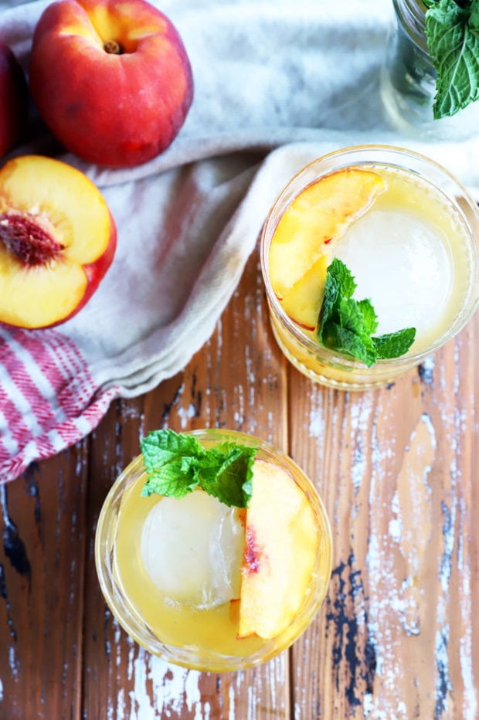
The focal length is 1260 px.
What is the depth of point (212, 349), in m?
0.50
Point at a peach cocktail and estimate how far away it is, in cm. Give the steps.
Position in the image: (213, 550)
Edges: (162, 432), (259, 661)
Size in pixels = √((259 − 162)² + (661 − 432)²) = 249 px
True size ≈ 9.0 cm
Distance = focal length × true size ÷ size in pixels = 1260 × 9.0 ÷ 249 = 45.5 cm
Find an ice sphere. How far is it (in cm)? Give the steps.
Position in the image: (399, 270)
Edges: (367, 214), (436, 333)
Size in pixels = √((436 − 367)² + (333 − 214)²) = 138 px
True size ≈ 5.0 cm
Distance = focal length × true size ÷ size in pixels = 1260 × 5.0 ÷ 138 = 45.7 cm
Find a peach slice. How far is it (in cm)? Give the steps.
Position in the image: (275, 553)
Edges: (269, 636), (283, 470)
Size in pixels = √((283 − 269)² + (636 − 470)²) = 167 px
True size ≈ 5.9 cm
Distance = focal length × true size ÷ size in pixels = 1260 × 5.9 ÷ 167 = 44.5 cm
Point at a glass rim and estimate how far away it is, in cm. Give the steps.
Position in the image: (185, 653)
Edges: (101, 590), (331, 539)
Size in pixels = √((331 − 101)² + (590 − 539)²) = 236 px
True size ≈ 8.6 cm
Distance = focal length × true size ÷ size in pixels = 1260 × 8.6 ÷ 236 = 45.9 cm
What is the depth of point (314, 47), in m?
0.51
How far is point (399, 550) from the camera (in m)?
0.49
